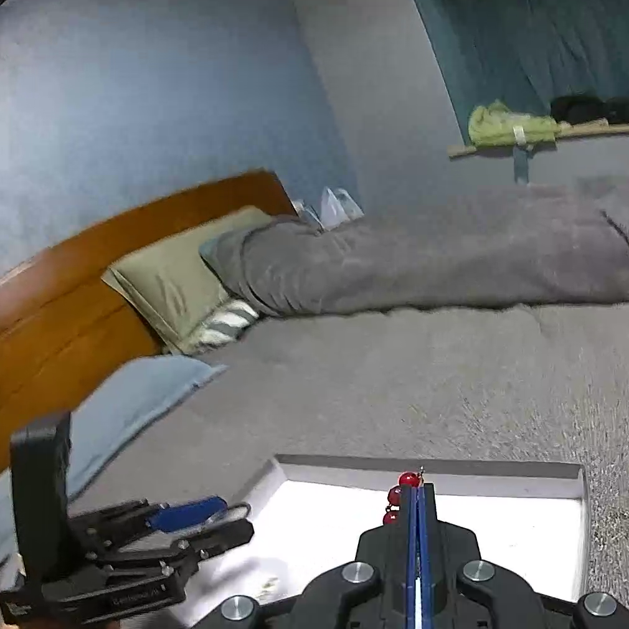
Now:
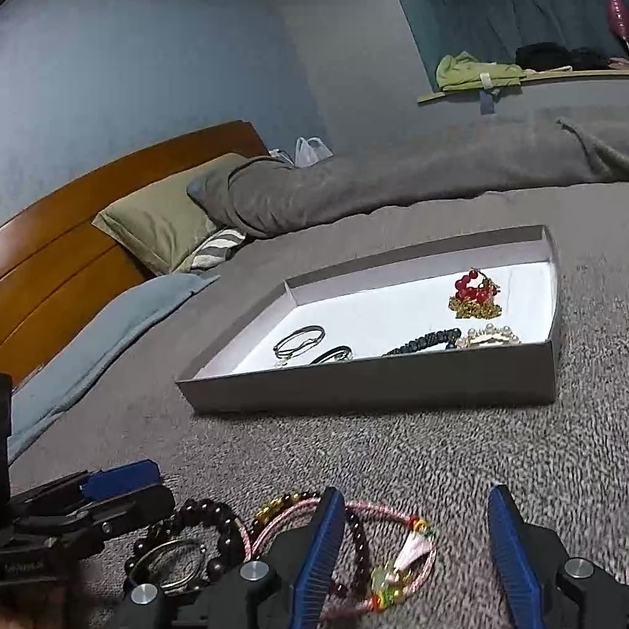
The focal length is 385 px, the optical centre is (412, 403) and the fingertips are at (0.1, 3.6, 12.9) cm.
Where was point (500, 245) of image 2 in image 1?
[528, 477]
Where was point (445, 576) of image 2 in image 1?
out of view
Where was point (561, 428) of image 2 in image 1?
out of view
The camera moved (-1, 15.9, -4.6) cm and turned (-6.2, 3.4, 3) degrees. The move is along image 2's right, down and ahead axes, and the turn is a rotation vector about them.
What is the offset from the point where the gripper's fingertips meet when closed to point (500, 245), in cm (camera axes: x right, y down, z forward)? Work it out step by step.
Same point in image 1: (528, 477)
Lens distortion: too large to triangulate
Depth ≈ 31.5 cm
Right of the camera ≈ 7.8 cm
Down from the camera ≈ -14.1 cm
Offset = (right, down, depth) - fingertips = (7.8, -14.1, 31.5) - (0.1, 3.6, 12.9) = (7.7, -17.7, 18.6) cm
Between the fingers? no
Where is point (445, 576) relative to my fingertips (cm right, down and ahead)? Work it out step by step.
Same point in image 1: out of view, so can't triangulate
Depth ≈ 12.6 cm
Right of the camera ≈ 1.2 cm
Down from the camera ≈ 6.1 cm
Offset = (right, down, depth) - fingertips = (1.2, 6.1, 12.6) - (0.1, 3.6, 12.9) = (1.1, 2.5, -0.3) cm
Between the fingers? no
